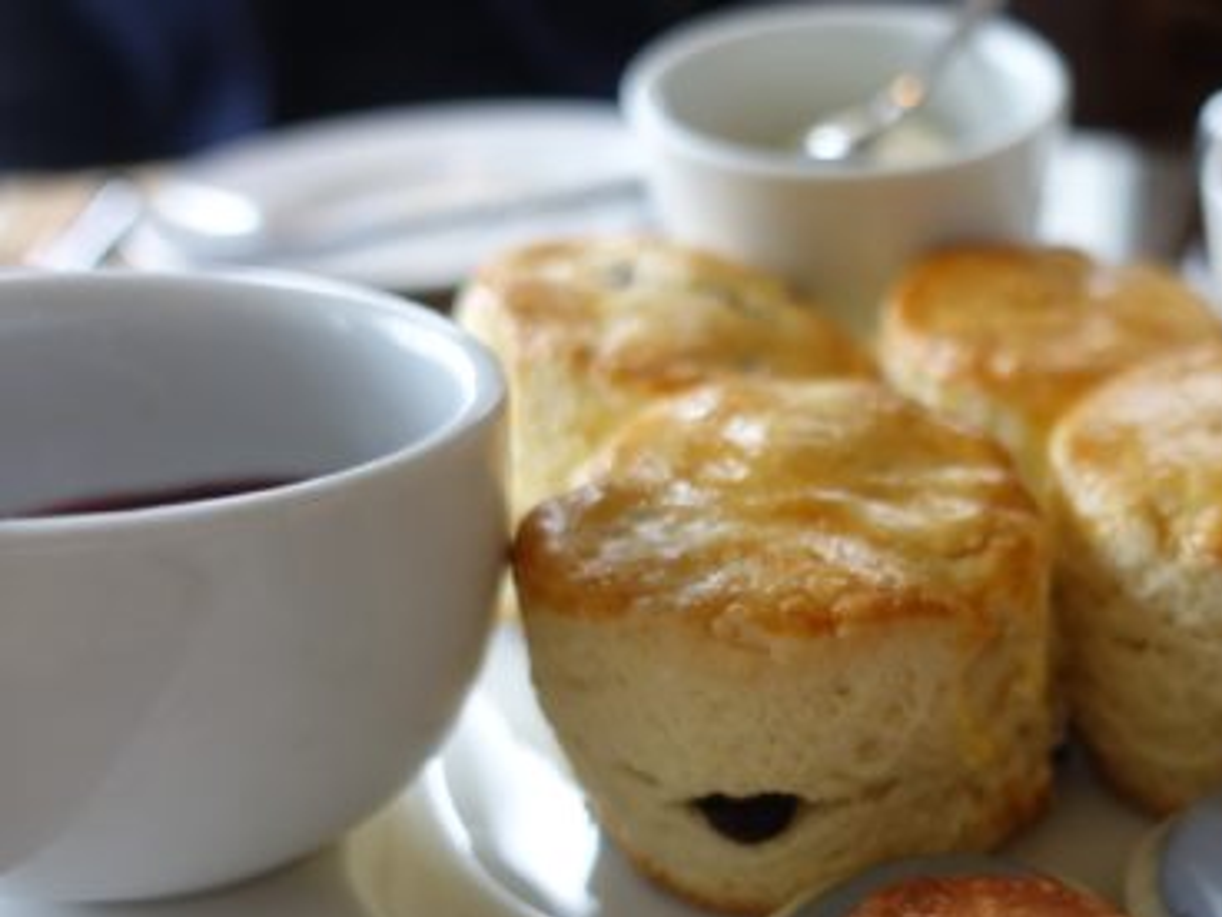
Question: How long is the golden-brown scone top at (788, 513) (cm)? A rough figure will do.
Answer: approx. 6 centimetres

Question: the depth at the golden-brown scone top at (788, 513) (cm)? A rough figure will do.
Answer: approx. 36 centimetres

